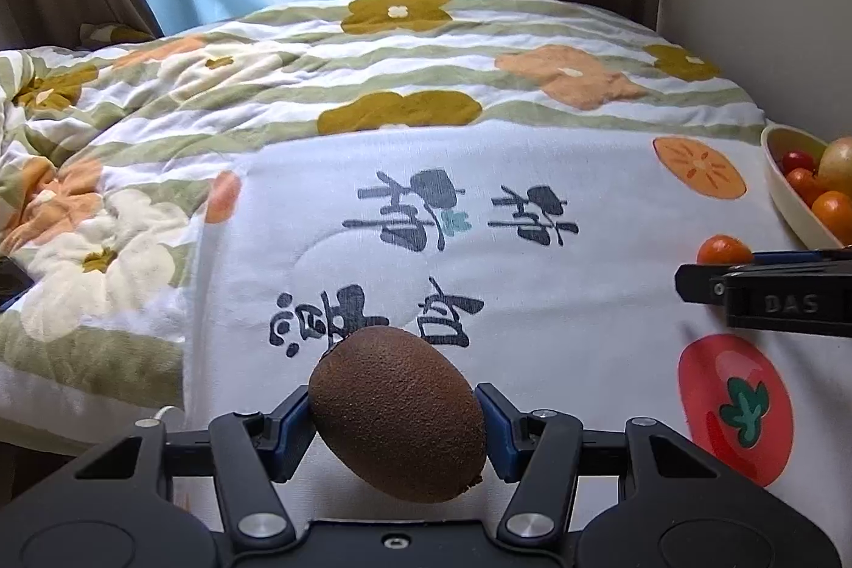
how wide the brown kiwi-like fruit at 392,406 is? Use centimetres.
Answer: 5.7 cm or so.
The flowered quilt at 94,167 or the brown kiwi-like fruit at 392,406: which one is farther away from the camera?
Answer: I think the flowered quilt.
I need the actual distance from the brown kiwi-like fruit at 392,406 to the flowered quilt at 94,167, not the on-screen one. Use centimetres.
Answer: roughly 79.6 cm
